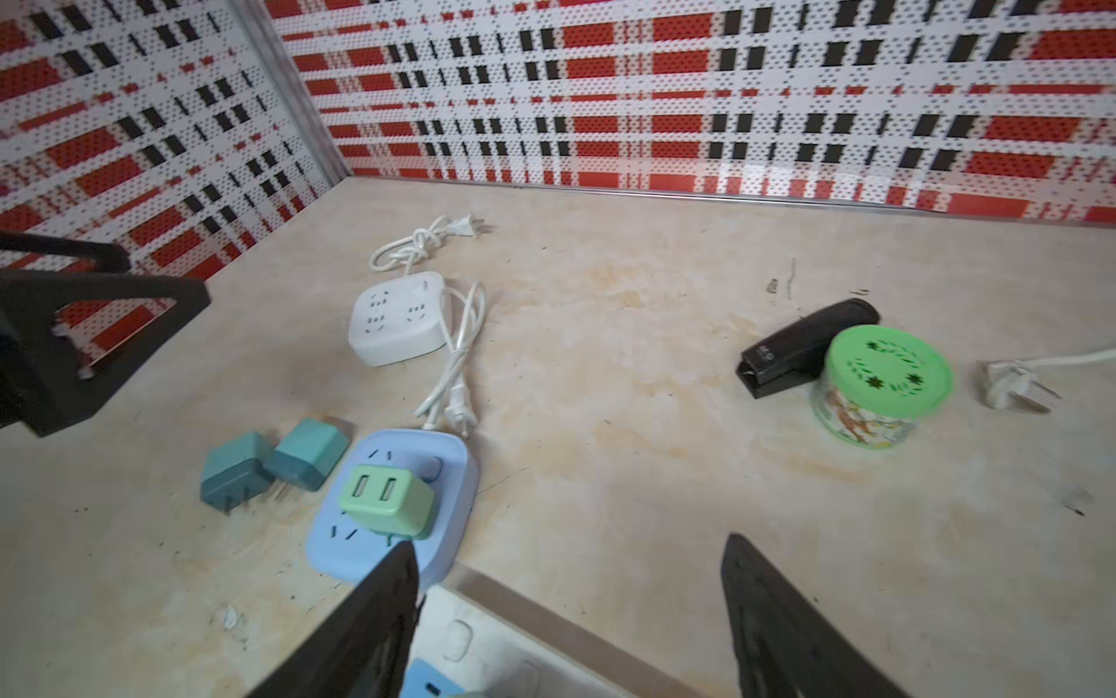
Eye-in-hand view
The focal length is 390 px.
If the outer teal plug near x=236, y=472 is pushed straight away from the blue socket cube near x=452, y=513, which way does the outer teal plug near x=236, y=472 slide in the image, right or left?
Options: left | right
left
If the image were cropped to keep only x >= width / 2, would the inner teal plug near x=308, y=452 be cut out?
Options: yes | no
yes
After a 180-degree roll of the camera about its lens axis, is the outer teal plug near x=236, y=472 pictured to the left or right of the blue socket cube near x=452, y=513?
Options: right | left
right
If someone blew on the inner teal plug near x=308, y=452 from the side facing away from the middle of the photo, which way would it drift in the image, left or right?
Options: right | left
right
